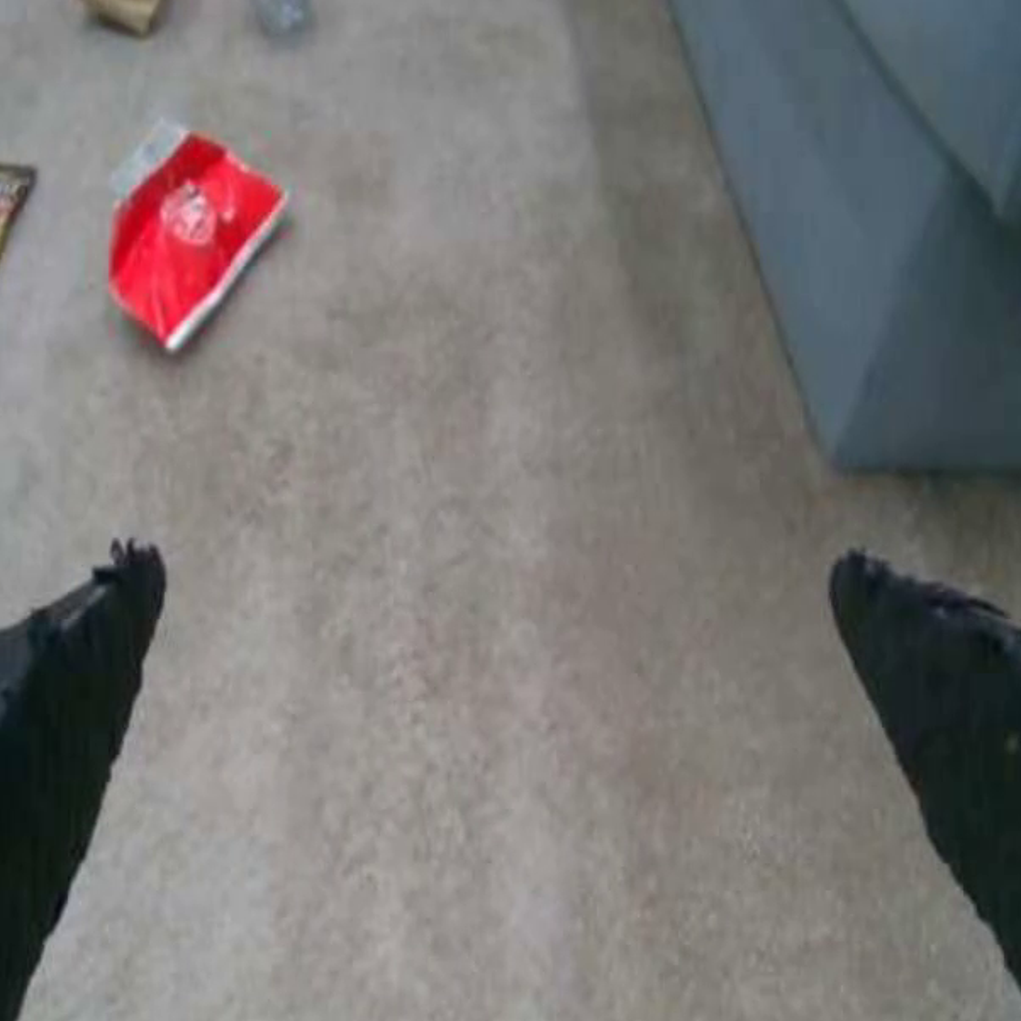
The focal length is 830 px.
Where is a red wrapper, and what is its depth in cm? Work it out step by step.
Pixel: (199, 211)
Opposite edges: (119, 302), (231, 155)
Apparent span = sqrt((231 - 119)**2 + (302 - 155)**2) = 185 px
Actual span ~ 13.8 cm
Distance from the camera = focal length * actual span / apparent span = 830 * 13.8 / 185 = 61.9 cm
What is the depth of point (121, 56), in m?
0.826
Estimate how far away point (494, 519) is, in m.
0.524
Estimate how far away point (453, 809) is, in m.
0.426
